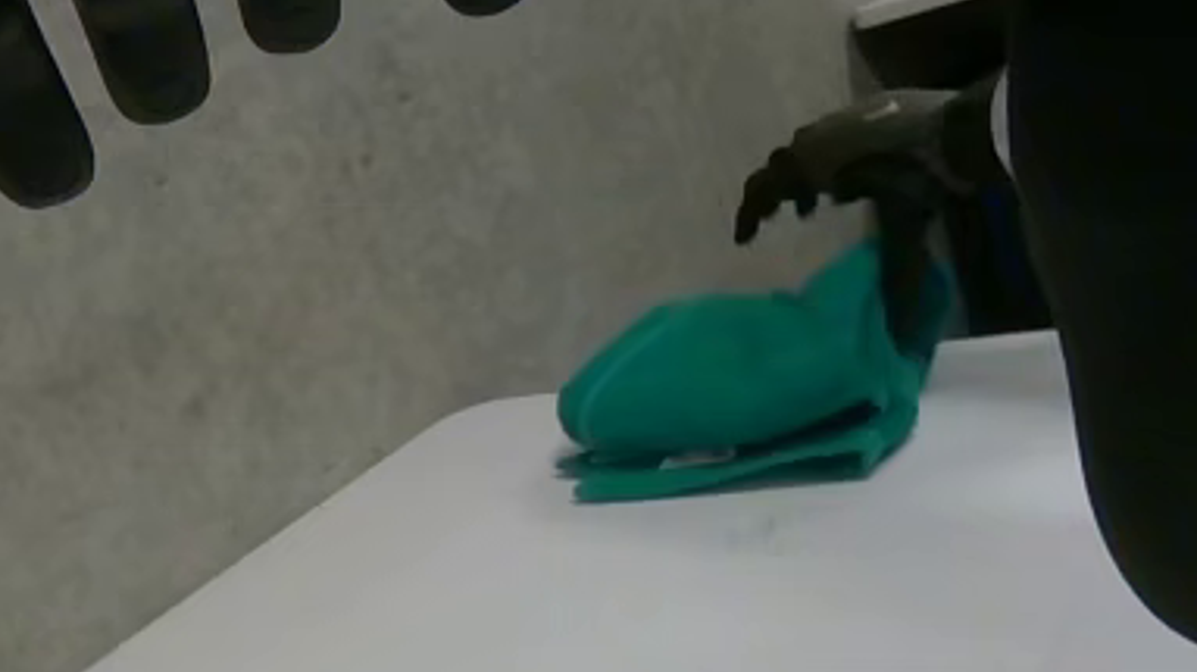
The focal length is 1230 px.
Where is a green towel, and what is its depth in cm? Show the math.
Position in the image: (723, 392)
Edges: (562, 389), (932, 354)
Size in the image = √((932 − 562)² + (389 − 354)²) = 372 px
Physical size ≈ 21.1 cm
Distance = focal length × physical size ÷ size in the image = 1230 × 21.1 ÷ 372 = 69.8 cm
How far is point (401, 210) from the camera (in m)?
0.969
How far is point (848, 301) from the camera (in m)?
0.638
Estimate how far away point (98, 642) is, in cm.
74.5
